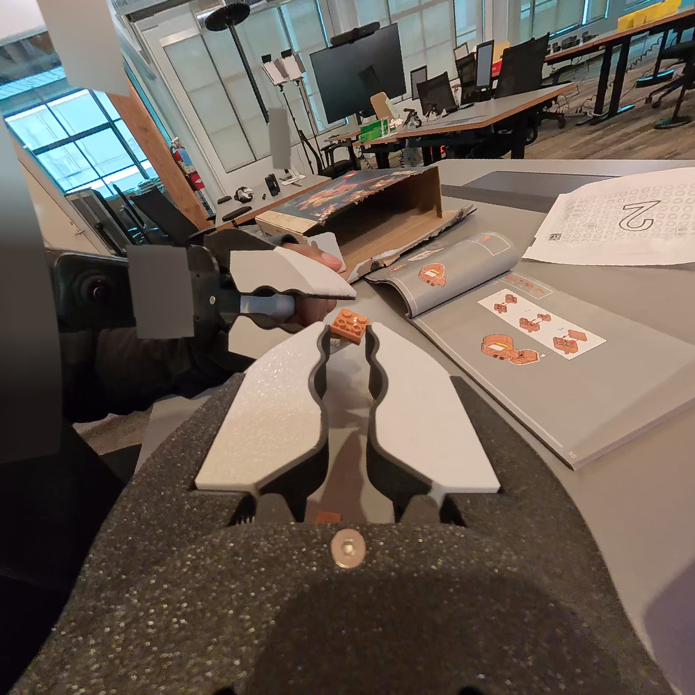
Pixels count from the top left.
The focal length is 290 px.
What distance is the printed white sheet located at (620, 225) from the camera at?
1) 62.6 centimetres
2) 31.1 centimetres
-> 2) 31.1 centimetres
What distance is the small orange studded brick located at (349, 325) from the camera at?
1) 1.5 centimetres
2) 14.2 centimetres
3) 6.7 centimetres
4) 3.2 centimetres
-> 2) 14.2 centimetres
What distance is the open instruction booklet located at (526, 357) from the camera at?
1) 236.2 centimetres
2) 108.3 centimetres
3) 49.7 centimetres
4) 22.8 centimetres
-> 4) 22.8 centimetres
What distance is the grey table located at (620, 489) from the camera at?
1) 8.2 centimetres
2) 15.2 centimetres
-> 2) 15.2 centimetres
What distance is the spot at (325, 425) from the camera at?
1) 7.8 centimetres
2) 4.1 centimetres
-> 1) 7.8 centimetres
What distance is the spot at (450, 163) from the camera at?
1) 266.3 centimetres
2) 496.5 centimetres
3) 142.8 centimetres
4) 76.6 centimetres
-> 4) 76.6 centimetres
